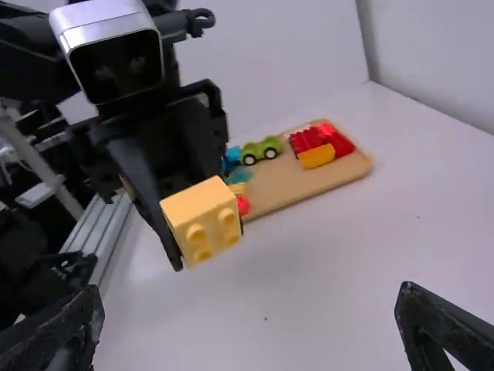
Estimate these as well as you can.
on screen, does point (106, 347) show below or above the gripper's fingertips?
below

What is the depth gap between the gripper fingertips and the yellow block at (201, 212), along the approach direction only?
~4.6 cm

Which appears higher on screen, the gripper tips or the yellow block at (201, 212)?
the yellow block at (201, 212)

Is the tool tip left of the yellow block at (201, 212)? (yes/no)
no

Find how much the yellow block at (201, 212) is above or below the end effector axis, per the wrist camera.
0.5 cm up

